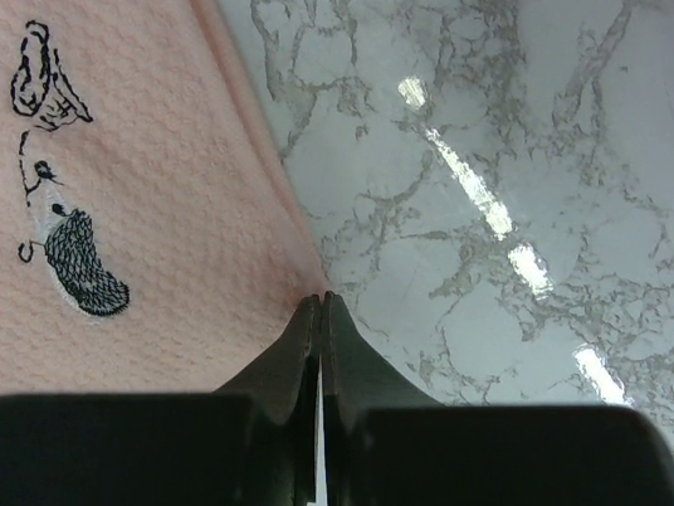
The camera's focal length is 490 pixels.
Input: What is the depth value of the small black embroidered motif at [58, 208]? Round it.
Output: about 0.14 m
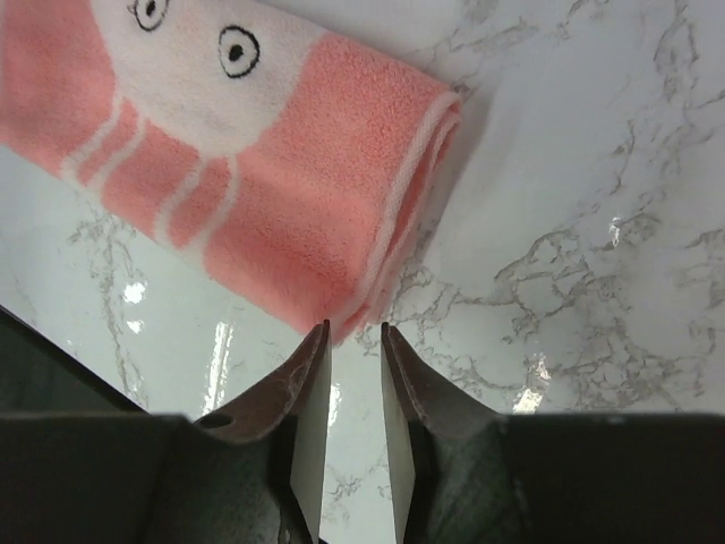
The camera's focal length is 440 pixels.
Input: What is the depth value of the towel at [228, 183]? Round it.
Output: about 0.20 m
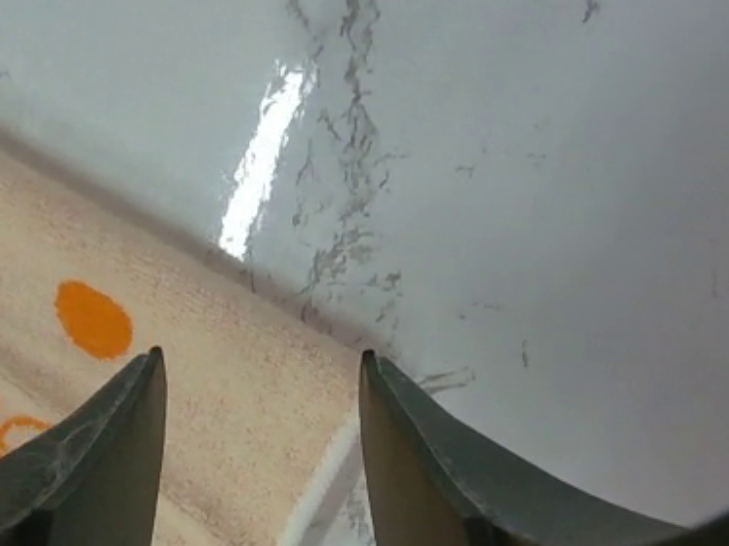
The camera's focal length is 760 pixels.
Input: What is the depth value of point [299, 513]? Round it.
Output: about 0.21 m
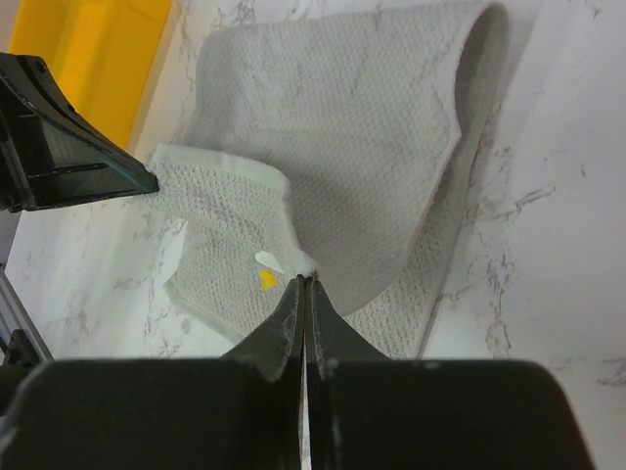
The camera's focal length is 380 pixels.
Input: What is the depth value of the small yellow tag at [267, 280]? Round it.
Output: about 0.28 m
